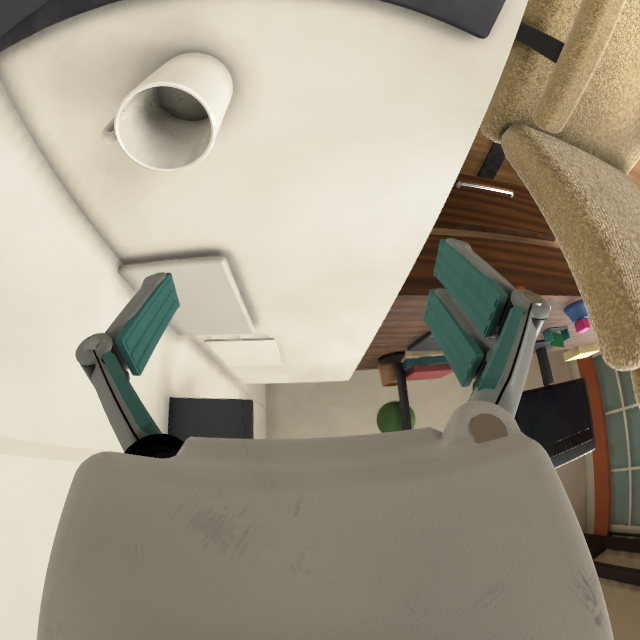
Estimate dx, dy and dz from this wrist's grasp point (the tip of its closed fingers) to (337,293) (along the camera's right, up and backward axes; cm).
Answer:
(4.5, 4.1, -51.0)

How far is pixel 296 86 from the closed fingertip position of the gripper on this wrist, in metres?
0.24

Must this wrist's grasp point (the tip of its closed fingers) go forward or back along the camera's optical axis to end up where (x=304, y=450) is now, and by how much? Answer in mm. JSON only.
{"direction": "back", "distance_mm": 86}

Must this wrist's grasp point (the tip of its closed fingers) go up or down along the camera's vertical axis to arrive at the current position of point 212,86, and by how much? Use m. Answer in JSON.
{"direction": "up", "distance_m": 0.171}

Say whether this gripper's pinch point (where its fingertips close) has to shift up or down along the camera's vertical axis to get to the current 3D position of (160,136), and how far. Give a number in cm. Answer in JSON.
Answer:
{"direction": "up", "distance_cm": 16.4}

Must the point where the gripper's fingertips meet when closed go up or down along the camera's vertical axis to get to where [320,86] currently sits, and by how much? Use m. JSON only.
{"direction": "up", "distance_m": 0.220}

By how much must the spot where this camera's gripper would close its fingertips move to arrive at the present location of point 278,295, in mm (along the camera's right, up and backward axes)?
(-83, 37, -504)

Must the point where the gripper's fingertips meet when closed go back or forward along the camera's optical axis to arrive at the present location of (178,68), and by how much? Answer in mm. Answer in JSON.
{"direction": "forward", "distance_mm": 24}

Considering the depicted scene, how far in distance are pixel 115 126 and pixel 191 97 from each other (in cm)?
10.1

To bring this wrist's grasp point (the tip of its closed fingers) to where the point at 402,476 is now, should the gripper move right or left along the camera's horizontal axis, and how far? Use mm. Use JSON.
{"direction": "right", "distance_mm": 18}

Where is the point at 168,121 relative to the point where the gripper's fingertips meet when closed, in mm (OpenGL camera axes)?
(-151, 191, -101)

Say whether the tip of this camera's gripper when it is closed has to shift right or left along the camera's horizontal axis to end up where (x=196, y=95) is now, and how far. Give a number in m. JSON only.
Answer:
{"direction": "left", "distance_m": 0.082}

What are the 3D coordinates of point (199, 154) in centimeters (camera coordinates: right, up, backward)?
(-10.4, 14.3, -21.2)

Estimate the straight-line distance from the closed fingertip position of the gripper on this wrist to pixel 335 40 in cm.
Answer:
25.0

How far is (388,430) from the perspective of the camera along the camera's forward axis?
1.15m

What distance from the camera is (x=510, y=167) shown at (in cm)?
110.7

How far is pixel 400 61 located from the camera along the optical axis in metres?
0.20

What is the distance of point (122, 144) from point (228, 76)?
0.12 metres

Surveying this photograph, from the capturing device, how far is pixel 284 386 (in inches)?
101.46

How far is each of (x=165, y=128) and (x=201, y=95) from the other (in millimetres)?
103
